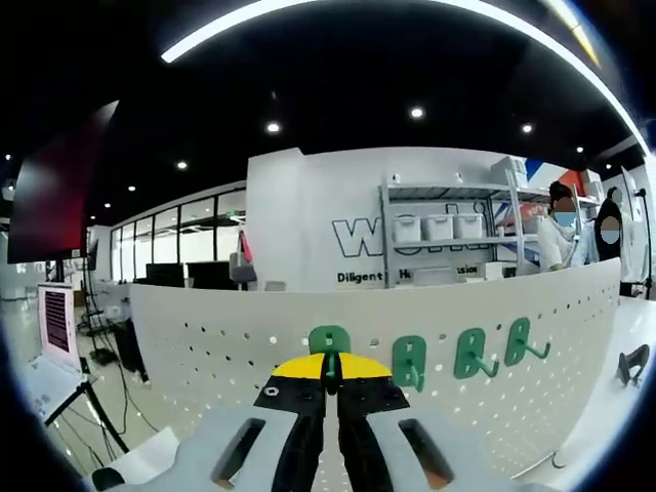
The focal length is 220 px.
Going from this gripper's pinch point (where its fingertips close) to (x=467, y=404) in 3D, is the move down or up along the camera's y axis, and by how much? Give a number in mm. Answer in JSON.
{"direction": "down", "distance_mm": 77}

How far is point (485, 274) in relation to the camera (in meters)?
1.840

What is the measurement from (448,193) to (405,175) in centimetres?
61.3

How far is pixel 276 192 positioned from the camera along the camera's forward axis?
251.6 centimetres

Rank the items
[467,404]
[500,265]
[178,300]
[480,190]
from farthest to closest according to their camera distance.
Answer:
1. [480,190]
2. [500,265]
3. [178,300]
4. [467,404]

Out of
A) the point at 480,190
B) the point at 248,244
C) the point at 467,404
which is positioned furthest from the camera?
the point at 248,244

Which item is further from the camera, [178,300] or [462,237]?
[462,237]

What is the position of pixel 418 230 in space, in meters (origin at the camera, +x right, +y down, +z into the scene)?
(0.822, -0.225, 1.929)

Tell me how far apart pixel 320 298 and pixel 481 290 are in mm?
120

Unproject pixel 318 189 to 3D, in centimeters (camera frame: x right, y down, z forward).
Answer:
(-16.8, -81.2, 263.2)

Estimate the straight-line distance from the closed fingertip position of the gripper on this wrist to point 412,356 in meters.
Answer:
0.053

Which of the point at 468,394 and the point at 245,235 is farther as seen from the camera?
the point at 245,235

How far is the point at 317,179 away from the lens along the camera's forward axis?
104.05 inches

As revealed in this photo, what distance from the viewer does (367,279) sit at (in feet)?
8.229

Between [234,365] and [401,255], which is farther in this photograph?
[401,255]

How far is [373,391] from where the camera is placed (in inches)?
2.70

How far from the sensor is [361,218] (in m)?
2.542

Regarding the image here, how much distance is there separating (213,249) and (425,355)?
3.941 m

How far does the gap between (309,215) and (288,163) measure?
0.724 meters

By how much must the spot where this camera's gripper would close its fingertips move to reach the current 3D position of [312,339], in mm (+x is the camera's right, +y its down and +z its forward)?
(-23, -2, 0)

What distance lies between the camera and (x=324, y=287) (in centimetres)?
257.7

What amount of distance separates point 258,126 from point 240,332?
9.879 feet

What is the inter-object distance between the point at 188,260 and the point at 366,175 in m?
3.513

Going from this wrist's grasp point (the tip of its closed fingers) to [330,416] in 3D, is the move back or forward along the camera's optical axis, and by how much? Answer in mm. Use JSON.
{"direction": "forward", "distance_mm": 22}

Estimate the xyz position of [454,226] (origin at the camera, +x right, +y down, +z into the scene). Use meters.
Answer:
(1.212, -0.275, 1.884)

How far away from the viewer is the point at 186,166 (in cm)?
266.9

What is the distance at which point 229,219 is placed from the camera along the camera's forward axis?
3.415 m
